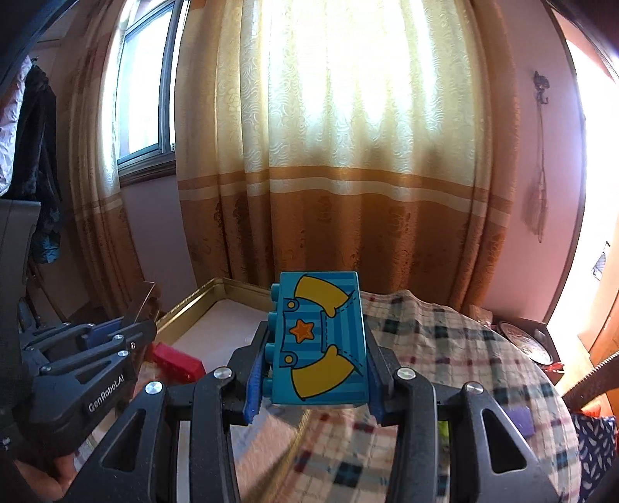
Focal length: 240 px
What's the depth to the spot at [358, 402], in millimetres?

79mm

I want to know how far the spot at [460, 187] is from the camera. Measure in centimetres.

47.3cm

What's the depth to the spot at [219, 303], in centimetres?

34.1cm

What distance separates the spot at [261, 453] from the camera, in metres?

0.122m

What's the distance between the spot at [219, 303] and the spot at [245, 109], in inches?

19.5in

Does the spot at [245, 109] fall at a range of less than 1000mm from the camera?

Yes

